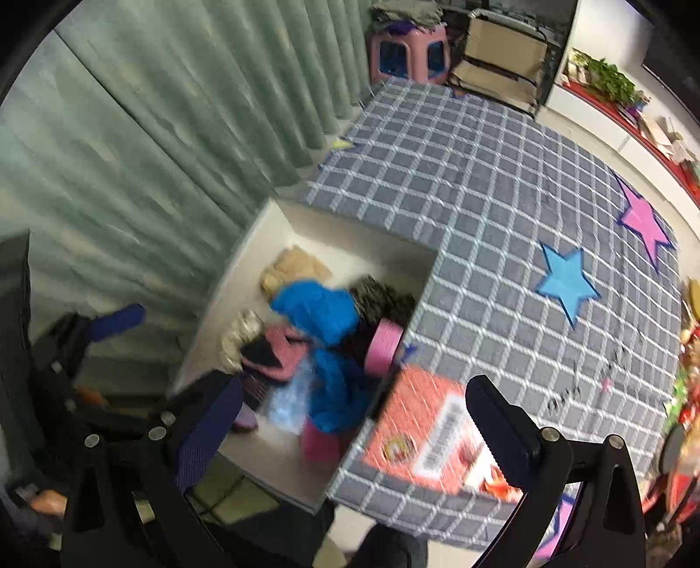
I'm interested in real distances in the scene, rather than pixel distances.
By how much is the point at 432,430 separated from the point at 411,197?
322mm

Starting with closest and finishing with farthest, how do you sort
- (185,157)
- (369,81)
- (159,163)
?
(159,163) → (185,157) → (369,81)

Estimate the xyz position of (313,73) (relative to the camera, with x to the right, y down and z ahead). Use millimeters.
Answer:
(-159, -891, 783)

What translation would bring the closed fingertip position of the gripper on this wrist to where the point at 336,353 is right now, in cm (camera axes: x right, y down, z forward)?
(-1.8, 1.9, 13.7)

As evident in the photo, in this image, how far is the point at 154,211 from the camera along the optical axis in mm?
591

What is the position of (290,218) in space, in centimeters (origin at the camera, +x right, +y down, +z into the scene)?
(-8.1, -10.4, 33.5)

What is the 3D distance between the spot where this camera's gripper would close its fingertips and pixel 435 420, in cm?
7.7

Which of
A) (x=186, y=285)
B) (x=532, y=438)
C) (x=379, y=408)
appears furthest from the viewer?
(x=186, y=285)

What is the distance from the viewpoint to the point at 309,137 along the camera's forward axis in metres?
1.033

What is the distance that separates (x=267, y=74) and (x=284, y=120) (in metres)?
0.223

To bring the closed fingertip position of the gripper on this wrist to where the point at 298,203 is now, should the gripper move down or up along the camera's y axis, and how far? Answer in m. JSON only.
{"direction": "up", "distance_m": 0.143}

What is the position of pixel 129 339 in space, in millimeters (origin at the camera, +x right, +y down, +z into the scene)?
(-774, 144, 690)

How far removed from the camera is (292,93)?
787 mm

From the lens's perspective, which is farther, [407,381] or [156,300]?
[156,300]

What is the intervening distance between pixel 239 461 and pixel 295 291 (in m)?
0.190

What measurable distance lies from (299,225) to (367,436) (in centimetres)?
28.1

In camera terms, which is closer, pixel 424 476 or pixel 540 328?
pixel 424 476

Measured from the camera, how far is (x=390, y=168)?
39.1 centimetres

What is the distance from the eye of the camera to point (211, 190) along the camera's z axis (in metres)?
0.720

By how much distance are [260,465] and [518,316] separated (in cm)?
36.2

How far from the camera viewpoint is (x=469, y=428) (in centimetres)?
15.7

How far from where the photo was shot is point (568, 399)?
0.265m

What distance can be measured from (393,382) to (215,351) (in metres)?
0.224

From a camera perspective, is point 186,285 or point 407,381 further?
point 186,285

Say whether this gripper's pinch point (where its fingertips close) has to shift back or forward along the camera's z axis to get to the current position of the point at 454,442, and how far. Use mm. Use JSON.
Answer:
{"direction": "forward", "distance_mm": 26}

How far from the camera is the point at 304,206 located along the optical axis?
28.6 centimetres

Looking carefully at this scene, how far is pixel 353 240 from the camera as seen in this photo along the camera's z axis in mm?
316
